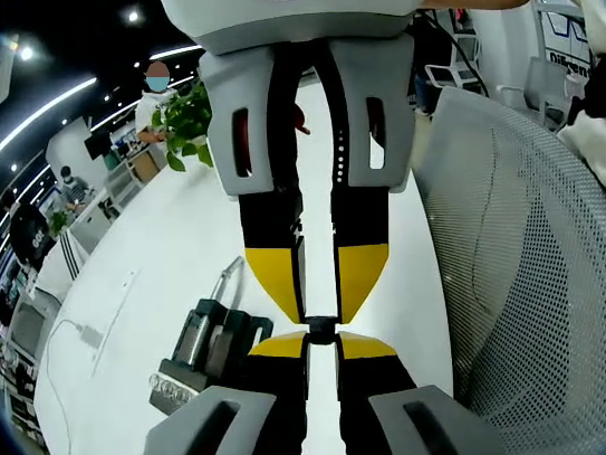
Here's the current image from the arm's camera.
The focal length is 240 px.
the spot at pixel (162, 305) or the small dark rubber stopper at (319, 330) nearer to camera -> The small dark rubber stopper at (319, 330)
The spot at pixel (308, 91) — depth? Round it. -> 133 cm
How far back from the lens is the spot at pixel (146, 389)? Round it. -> 22 cm
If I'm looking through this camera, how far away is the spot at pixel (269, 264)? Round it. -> 10 cm
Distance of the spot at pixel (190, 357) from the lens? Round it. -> 20 cm
